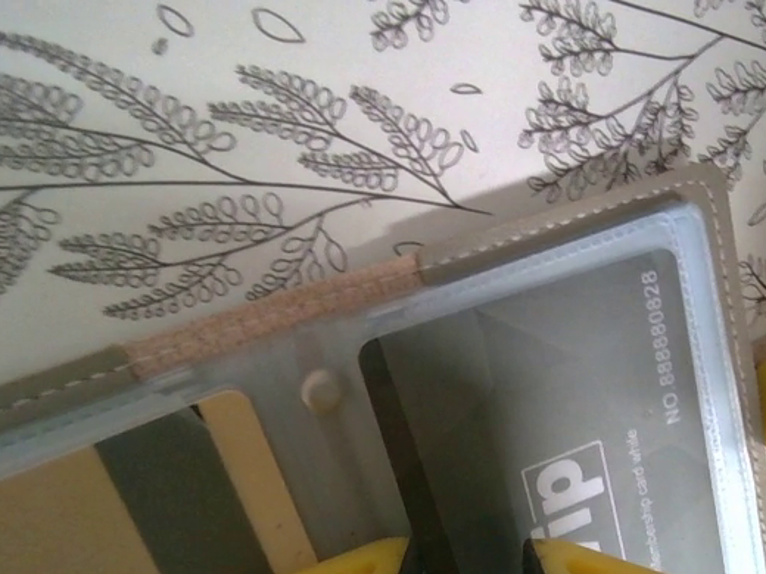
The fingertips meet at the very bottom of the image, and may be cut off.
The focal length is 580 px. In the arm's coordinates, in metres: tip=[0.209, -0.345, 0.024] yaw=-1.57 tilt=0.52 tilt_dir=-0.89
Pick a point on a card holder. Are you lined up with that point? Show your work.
Card holder: pixel (479, 393)
Where the gripper would land: (474, 564)
Gap right in the picture ≈ 0.000 m
Gap up in the picture ≈ 0.029 m
Picture right, in the arm's axes = (cos(yaw), sin(yaw)) = (cos(-1.57), sin(-1.57)) = (0.001, -1.000)
Picture up, in the arm's axes = (-sin(yaw), cos(yaw)) = (1.000, 0.001)
Move = gap right · picture right + gap up · picture up = 0.000 · (0.001, -1.000) + 0.029 · (1.000, 0.001) = (0.029, 0.000) m
New position = tip + move = (0.209, -0.345) + (0.029, 0.000) = (0.238, -0.345) m
Distance to move = √(0.029² + 0.000²) = 0.029 m
Lined up (within 0.02 m)? 0.029 ≥ 0.02, so no
